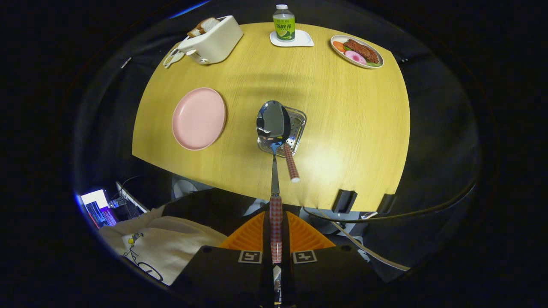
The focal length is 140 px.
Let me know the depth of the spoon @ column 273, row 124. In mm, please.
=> about 140 millimeters
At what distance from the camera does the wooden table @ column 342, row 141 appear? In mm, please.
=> about 326 millimeters
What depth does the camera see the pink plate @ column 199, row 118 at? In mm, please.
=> about 355 millimeters
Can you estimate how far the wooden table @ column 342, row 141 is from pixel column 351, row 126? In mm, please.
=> about 53 millimeters
